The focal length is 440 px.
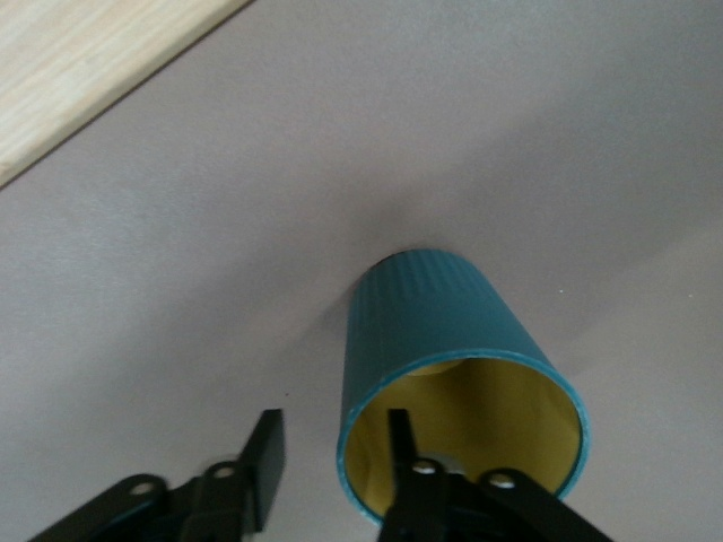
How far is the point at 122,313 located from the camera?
21.8 centimetres

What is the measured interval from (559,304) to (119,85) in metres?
0.221

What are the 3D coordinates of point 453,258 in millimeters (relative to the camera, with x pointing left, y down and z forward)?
(-41, -7, 203)

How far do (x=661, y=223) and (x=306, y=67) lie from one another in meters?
0.175

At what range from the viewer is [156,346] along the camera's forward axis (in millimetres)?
225

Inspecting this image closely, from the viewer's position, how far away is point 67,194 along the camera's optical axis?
0.195 meters

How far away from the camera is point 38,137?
18.0 cm

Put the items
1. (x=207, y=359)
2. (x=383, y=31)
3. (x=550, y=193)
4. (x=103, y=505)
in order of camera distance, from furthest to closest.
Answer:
(x=207, y=359), (x=550, y=193), (x=383, y=31), (x=103, y=505)

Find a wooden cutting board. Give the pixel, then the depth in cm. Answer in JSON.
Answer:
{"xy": [80, 68], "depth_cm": 16.9}

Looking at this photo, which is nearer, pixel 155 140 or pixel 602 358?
pixel 155 140

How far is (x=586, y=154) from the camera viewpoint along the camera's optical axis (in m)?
0.191

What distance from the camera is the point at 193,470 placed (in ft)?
0.842

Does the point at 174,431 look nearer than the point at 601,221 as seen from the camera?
No

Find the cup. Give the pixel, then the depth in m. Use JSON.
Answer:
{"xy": [435, 339], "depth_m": 0.134}

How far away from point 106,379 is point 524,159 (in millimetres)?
238

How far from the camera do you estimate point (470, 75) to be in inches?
7.04

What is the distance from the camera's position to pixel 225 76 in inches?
7.02

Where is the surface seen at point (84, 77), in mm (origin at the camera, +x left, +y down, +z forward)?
(111, -77, 171)

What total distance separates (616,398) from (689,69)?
6.51 inches
